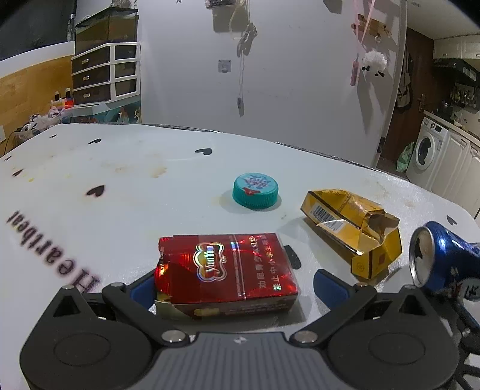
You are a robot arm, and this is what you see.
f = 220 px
What is the direct line distance between the red cigarette pack at [226, 271] and the white desk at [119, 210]?
A. 15 cm
B. 28 cm
A.
Pick the nearer of the red cigarette pack and the white desk.
A. the white desk
B. the red cigarette pack
B.
What's the minimum gripper opening that fits around the red cigarette pack?
A. 9 cm
B. 5 cm
B.
